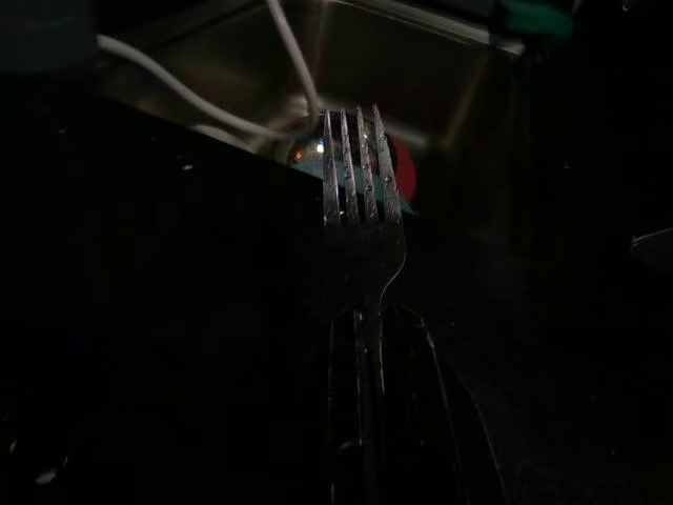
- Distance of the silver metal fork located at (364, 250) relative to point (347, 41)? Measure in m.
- The distance is about 0.584 metres.
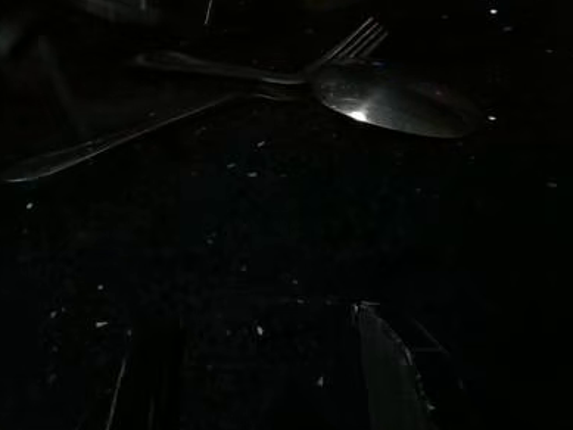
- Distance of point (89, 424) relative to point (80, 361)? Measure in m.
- The distance is about 0.100 metres.
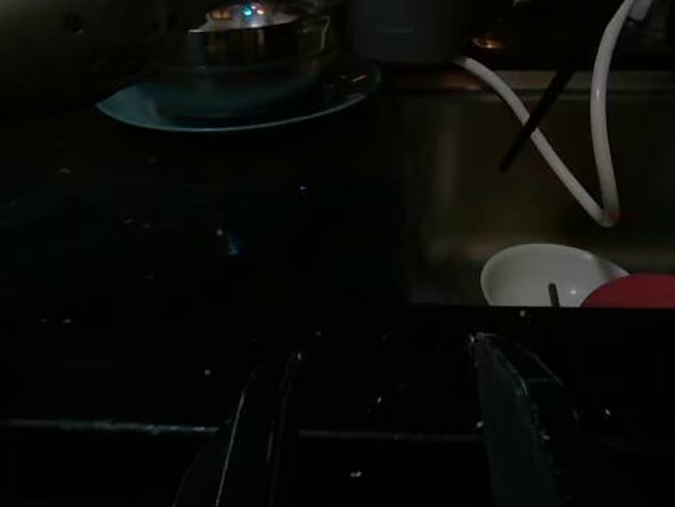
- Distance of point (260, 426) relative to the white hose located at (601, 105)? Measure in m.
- The distance is about 0.455 metres.
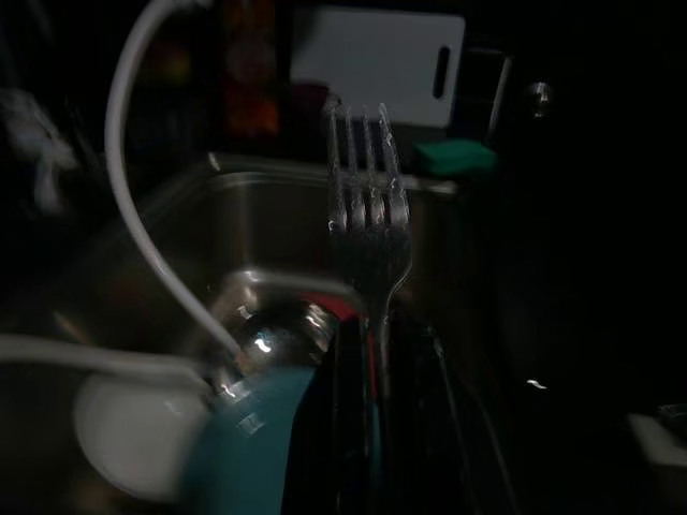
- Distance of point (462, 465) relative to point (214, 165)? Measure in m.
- The distance is about 0.615 metres.
